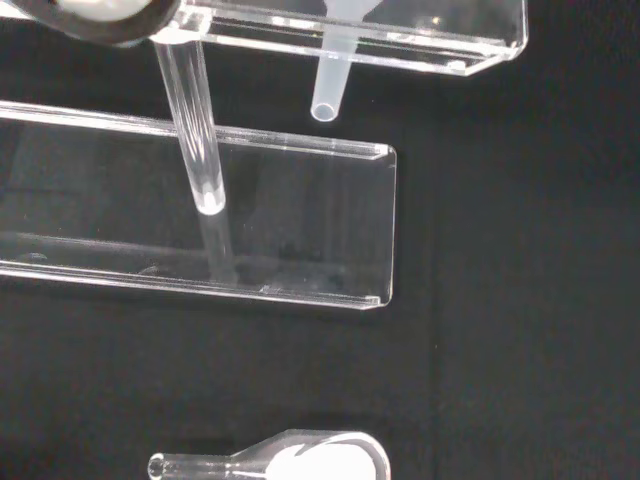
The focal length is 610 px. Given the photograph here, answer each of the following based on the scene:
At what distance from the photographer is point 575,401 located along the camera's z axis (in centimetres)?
30.9

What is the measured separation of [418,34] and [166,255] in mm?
203

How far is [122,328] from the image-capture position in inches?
11.87

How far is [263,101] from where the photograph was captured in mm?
360

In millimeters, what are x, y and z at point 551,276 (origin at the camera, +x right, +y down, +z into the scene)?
(124, 19, 334)

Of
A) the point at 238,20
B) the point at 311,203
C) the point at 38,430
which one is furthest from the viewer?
the point at 311,203

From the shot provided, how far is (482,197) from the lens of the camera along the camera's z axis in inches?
13.74

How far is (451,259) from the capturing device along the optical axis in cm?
33.2

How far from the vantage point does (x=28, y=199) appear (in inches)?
12.65

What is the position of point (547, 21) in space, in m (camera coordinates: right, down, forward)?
(0.147, -0.144, 0.404)

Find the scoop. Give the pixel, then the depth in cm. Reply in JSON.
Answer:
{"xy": [291, 463], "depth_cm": 27.4}

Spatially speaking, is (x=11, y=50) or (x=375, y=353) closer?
(x=375, y=353)

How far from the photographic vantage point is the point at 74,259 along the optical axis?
31.1 cm

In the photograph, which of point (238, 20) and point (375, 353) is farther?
point (375, 353)

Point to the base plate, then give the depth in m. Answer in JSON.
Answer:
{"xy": [291, 225], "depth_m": 0.329}

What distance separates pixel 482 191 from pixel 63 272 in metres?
0.229

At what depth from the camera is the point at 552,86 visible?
1.259ft

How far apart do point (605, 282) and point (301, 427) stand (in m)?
0.182

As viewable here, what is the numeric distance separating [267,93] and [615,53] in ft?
0.747
